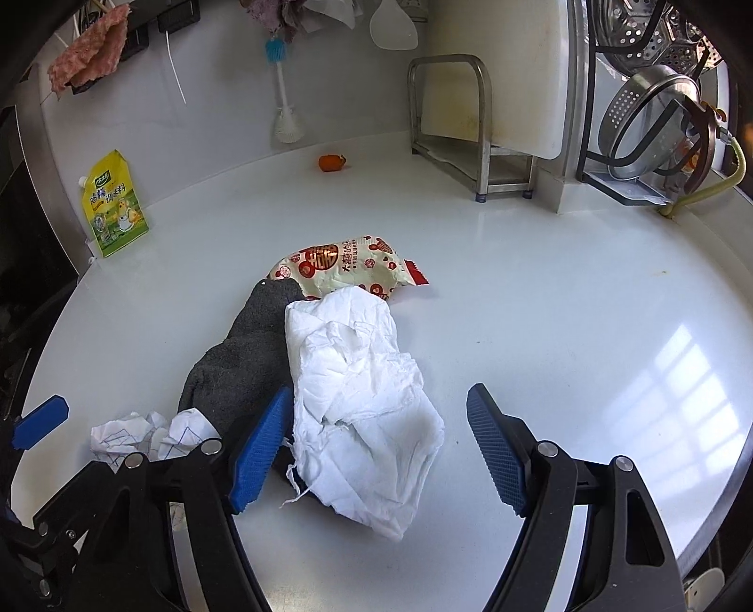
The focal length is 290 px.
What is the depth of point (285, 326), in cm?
12.4
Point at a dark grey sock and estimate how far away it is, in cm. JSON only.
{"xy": [240, 349], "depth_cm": 12.4}
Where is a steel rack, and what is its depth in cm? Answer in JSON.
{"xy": [484, 149], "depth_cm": 24.0}
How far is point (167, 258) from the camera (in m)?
0.289
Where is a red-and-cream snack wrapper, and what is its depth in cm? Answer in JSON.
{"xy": [344, 269], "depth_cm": 18.1}
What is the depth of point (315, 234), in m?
0.268
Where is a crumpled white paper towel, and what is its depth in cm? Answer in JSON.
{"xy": [363, 396], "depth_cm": 11.7}
